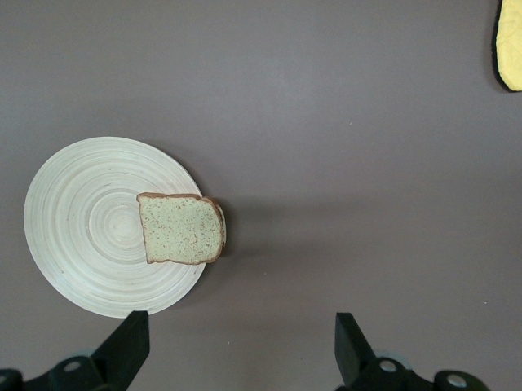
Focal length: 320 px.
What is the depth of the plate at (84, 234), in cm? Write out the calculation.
Physical size ~ 30.9 cm
Edge pixels: (108, 136), (118, 317)
Apparent size = sqrt((118 - 108)**2 + (317 - 136)**2) = 181 px
Depth = focal length * physical size / apparent size = 320 * 30.9 / 181 = 54.6 cm
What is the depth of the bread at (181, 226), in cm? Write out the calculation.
Physical size ~ 11.0 cm
Edge pixels: (181, 194), (181, 262)
Apparent size = 262 - 194 = 68 px
Depth = focal length * physical size / apparent size = 320 * 11.0 / 68 = 51.8 cm
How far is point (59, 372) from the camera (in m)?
0.100
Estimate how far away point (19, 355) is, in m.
0.594
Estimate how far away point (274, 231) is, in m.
0.533
